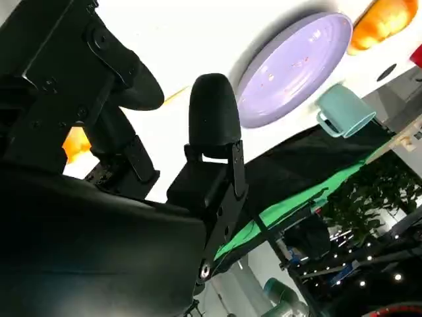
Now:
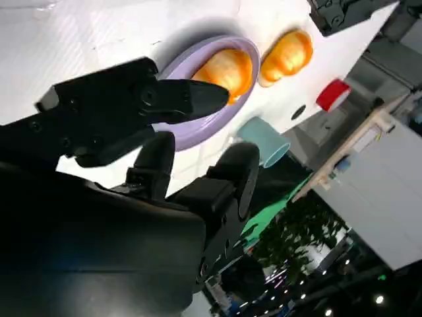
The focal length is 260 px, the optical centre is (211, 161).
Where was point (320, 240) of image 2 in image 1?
[395, 203]
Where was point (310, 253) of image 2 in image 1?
[382, 217]
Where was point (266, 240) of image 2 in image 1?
[333, 201]
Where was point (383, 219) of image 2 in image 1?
out of view
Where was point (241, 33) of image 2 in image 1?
[334, 8]
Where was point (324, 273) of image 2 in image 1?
[396, 237]
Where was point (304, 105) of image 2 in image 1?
[394, 64]
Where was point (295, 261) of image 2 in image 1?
[364, 223]
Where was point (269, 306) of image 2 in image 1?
[331, 263]
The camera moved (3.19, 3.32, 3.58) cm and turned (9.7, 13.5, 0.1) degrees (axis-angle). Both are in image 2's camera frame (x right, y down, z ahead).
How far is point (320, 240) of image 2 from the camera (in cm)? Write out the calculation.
Same point in image 1: (395, 203)
Lens distortion: small
Without the rotation = (395, 203) rotated by (-9.7, -13.5, -0.1) degrees = (320, 241)
Shift in y = 241 - 240 = 1 px, too small to triangulate
Depth by eye: about 333.3 cm
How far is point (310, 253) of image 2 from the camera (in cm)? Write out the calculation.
Same point in image 1: (382, 217)
Lens distortion: small
Without the rotation = (382, 217) rotated by (-9.7, -13.5, -0.1) degrees = (311, 256)
Shift in y = 256 - 253 = 3 px, too small to triangulate
Depth by eye: about 356.7 cm
